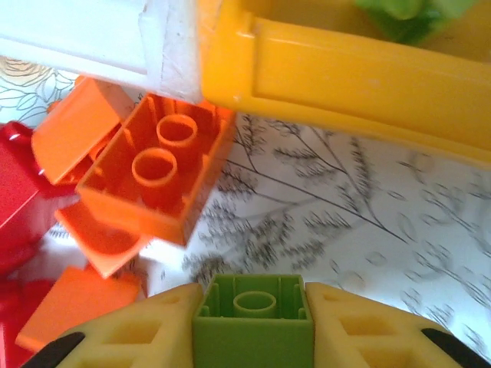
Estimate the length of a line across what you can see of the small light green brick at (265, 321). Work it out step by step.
True span ≈ 2.8 cm
Endpoints: (193, 321), (312, 321)
Apparent span = 312 − 193 = 119 px
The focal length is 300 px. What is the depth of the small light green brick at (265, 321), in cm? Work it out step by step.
Distance = focal length × true span / apparent span = 300 × 2.8 / 119 = 7.1 cm
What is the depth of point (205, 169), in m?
0.089
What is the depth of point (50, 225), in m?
0.126
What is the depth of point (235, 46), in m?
0.074
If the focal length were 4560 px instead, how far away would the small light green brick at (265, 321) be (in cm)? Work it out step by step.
Distance = focal length × true span / apparent span = 4560 × 2.8 / 119 = 107.3 cm
